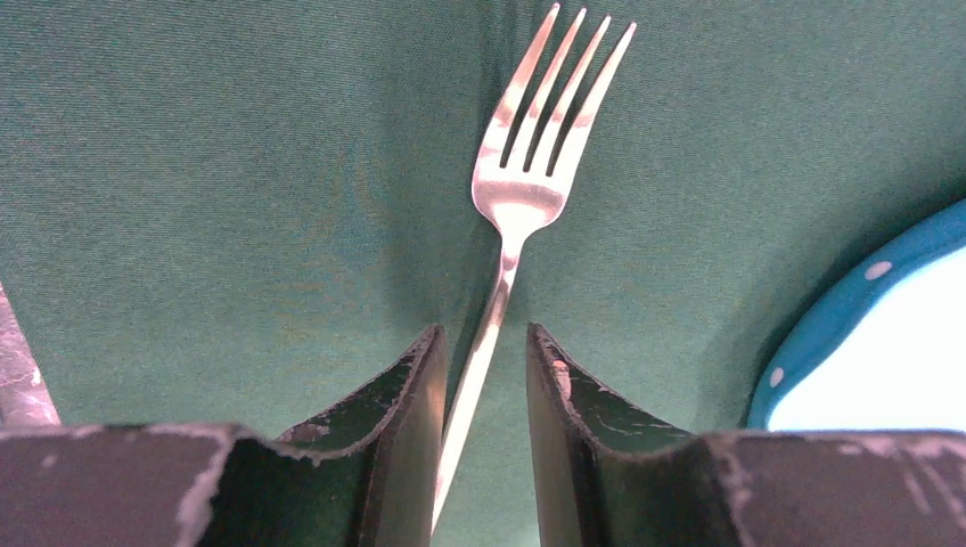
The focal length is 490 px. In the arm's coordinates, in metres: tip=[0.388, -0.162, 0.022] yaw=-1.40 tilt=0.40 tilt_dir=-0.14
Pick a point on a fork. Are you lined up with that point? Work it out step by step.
Fork: pixel (521, 190)
Going straight down, the gripper lands at: (483, 332)
Error right in the image ≈ 0.011 m
Error up in the image ≈ 0.045 m
Image right, in the arm's axes = (cos(yaw), sin(yaw)) = (cos(-1.40), sin(-1.40)) = (0.170, -0.985)
Image up, in the arm's axes = (-sin(yaw), cos(yaw)) = (0.985, 0.170)
Move = error right × image right + error up × image up = 0.011 × (0.170, -0.985) + 0.045 × (0.985, 0.170) = (0.046, -0.003) m
New position = tip + move = (0.388, -0.162) + (0.046, -0.003) = (0.434, -0.165) m
Length of the move = √(0.046² + (-0.003)²) = 0.046 m
Lined up (within 0.02 m)? 0.046 ≥ 0.02, so no
